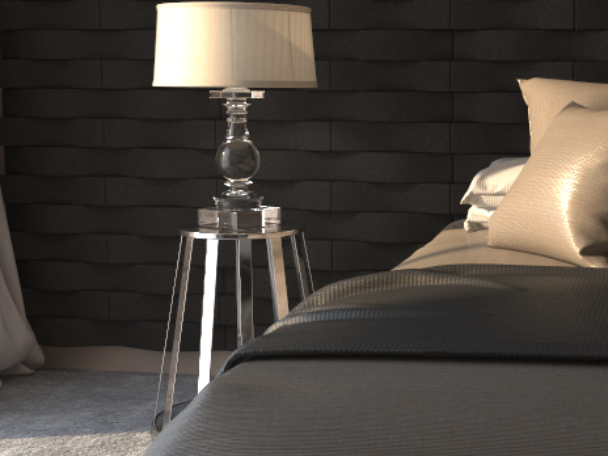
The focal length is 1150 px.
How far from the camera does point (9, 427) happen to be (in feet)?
11.9

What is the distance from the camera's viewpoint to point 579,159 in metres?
2.56

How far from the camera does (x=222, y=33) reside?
3180 mm

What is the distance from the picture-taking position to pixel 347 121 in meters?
3.84

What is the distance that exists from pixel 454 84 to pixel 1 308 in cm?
168

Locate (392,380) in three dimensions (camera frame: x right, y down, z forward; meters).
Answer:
(0.14, 0.23, 1.78)

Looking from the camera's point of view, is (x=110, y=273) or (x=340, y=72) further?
(x=110, y=273)

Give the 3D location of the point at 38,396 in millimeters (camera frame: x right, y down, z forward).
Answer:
(-847, 547, 3976)

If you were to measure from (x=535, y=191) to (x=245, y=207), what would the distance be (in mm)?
1040

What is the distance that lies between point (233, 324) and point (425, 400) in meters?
2.36

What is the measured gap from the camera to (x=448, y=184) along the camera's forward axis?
147 inches

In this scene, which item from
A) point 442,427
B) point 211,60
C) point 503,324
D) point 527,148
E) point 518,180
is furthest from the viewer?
point 527,148

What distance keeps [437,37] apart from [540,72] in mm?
360

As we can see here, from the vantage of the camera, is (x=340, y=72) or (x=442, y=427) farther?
(x=340, y=72)

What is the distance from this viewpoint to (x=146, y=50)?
13.1 feet

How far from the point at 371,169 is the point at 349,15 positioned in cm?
51

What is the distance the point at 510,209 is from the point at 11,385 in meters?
2.11

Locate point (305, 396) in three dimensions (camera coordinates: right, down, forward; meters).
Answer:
(0.00, 0.25, 1.77)

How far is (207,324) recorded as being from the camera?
3301mm

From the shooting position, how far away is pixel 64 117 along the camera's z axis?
13.5 ft

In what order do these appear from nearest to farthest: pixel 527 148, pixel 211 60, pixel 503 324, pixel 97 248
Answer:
pixel 503 324 → pixel 211 60 → pixel 527 148 → pixel 97 248

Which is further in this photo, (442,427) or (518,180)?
(518,180)

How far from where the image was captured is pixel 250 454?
1.71m
